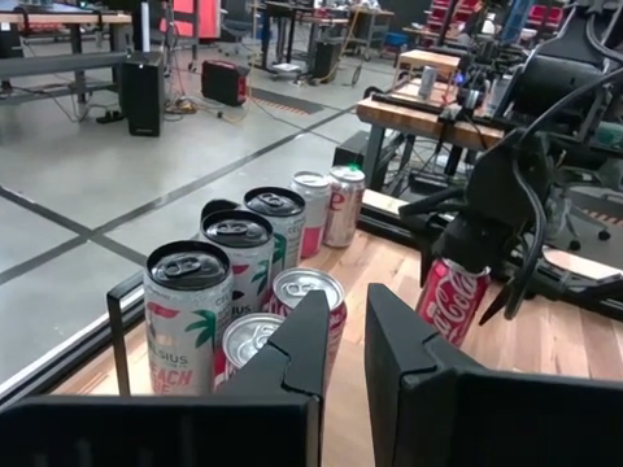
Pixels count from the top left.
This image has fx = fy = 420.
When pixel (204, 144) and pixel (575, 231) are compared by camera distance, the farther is pixel (204, 144).
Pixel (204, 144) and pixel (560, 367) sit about 3.17 m from each other.
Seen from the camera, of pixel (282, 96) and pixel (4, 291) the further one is pixel (282, 96).
